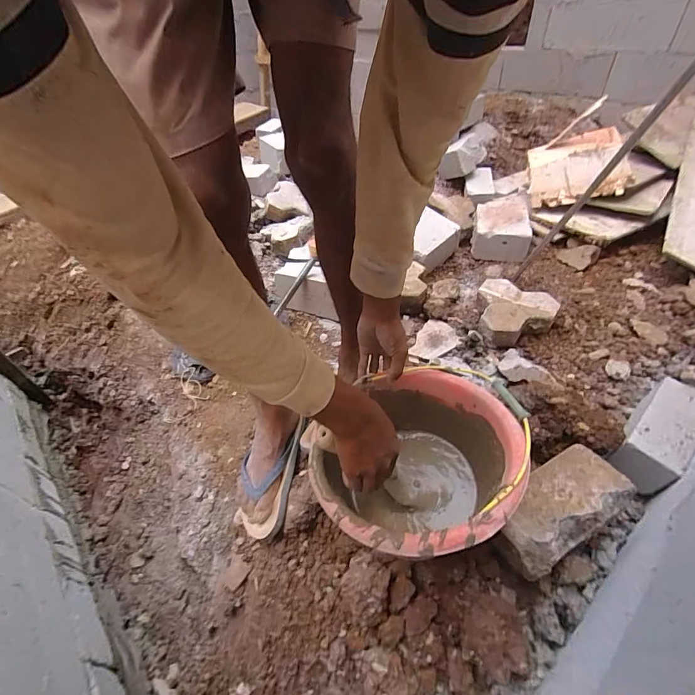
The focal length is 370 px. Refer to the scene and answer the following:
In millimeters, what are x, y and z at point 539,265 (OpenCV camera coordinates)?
(601, -259, 1159)

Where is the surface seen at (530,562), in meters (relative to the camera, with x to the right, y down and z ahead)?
(0.255, 0.298, 0.513)

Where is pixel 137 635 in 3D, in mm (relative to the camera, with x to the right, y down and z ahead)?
(-416, 569, 731)

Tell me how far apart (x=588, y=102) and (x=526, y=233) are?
58.71 inches

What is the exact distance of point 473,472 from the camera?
61.2cm

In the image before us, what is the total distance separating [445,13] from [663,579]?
576mm

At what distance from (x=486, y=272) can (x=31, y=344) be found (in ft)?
4.908

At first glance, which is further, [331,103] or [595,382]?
[595,382]

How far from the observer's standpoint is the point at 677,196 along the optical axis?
3.942 ft

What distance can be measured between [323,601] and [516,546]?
302 millimetres

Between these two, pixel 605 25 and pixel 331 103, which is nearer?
pixel 331 103

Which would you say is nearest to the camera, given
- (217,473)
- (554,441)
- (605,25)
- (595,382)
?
(554,441)

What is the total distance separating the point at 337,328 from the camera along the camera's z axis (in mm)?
970

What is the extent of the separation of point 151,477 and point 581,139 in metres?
1.761

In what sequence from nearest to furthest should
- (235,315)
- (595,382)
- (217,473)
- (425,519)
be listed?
(235,315)
(425,519)
(217,473)
(595,382)

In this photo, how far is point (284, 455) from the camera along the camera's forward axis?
27.63 inches

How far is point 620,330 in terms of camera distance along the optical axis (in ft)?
3.125

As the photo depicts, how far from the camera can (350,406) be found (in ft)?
1.327

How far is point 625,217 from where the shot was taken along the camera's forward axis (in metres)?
1.215

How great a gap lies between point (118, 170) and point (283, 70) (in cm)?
30.4

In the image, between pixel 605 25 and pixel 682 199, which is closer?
pixel 682 199

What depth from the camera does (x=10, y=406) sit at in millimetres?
940

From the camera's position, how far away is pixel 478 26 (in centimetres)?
24.4
